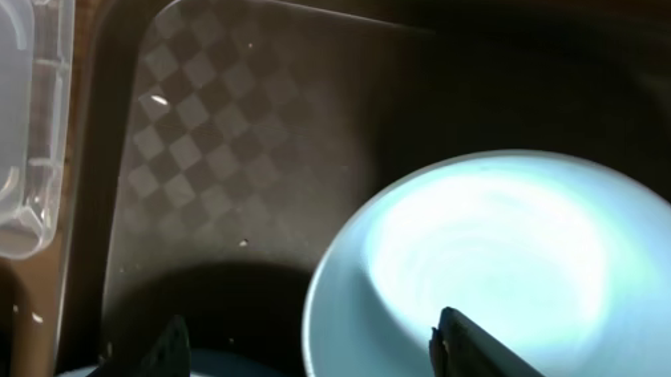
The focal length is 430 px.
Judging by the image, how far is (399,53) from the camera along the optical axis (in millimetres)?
168

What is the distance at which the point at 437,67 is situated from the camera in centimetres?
16.7

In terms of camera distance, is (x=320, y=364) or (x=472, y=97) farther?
(x=472, y=97)

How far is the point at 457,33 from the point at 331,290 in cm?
10.5

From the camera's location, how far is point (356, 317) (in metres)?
0.175

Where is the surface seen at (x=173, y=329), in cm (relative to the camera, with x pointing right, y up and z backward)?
(-3.2, -2.8, -8.3)

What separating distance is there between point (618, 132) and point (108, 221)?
21.3 cm

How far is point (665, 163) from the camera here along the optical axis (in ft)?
0.537

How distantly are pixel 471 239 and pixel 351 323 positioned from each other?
0.189ft

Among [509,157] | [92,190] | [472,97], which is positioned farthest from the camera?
[92,190]

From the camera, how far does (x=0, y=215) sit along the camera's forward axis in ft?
0.647

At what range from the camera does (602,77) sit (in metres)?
0.161

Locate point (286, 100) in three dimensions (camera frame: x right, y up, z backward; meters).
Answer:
(-0.020, 0.036, -0.176)

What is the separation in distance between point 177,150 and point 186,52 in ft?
0.137

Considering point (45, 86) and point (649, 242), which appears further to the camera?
point (45, 86)

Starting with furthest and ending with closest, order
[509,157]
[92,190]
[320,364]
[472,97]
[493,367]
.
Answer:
[92,190] > [472,97] > [320,364] > [509,157] > [493,367]

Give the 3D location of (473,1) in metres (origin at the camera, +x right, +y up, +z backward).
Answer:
(0.050, 0.067, -0.159)

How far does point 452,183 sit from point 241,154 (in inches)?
3.40

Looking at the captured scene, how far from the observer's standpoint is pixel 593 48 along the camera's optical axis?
159 mm

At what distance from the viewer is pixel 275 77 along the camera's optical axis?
0.175 meters

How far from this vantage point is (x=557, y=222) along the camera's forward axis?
16.6cm

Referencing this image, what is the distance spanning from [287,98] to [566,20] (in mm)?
105

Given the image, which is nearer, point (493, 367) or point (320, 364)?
point (493, 367)
